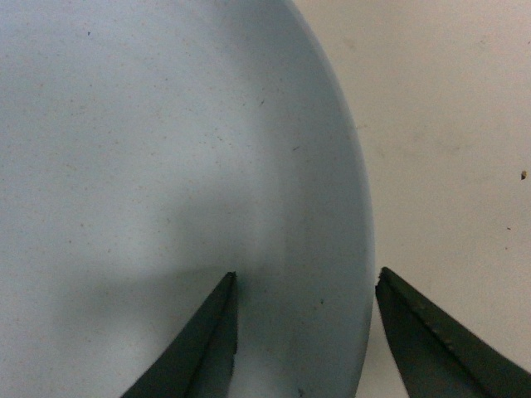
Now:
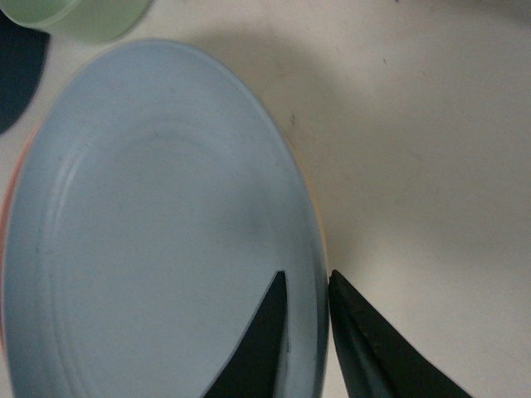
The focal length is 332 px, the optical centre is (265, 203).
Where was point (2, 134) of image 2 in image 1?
out of view
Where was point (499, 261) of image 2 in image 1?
out of view
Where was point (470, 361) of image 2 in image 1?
out of view
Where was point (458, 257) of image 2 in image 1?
out of view
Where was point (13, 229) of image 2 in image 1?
out of view
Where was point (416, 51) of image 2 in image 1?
out of view
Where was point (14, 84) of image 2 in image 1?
out of view
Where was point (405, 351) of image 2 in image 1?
on the gripper
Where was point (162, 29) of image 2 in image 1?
out of view
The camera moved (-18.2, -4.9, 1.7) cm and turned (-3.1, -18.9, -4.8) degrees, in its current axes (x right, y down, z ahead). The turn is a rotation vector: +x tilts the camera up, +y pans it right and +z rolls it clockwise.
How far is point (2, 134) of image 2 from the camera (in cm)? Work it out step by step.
Match in image 1: out of view, so can't triangulate
Depth by eye ~ 27.4 cm
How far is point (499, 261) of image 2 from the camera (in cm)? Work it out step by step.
Match in image 1: out of view, so can't triangulate
Depth by eye ~ 13.5 cm
